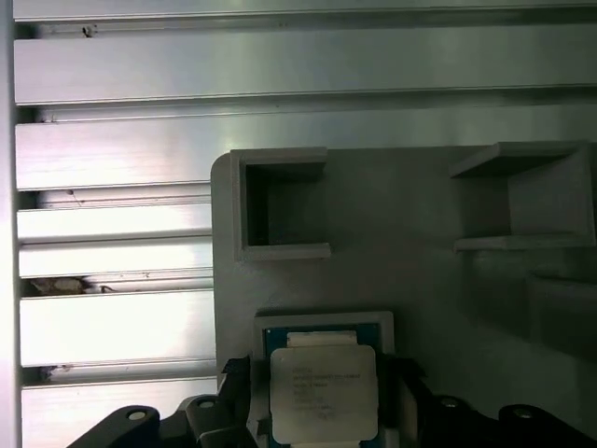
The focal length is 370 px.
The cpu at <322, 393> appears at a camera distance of 146 millimeters.
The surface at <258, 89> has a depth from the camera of 171 millimeters.
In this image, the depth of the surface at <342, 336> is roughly 151 millimeters.
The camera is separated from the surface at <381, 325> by 151 millimeters.
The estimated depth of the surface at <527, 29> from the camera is 176 millimeters.
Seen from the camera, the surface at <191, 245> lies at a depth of 168 millimeters.
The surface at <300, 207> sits 164 millimeters from the camera.
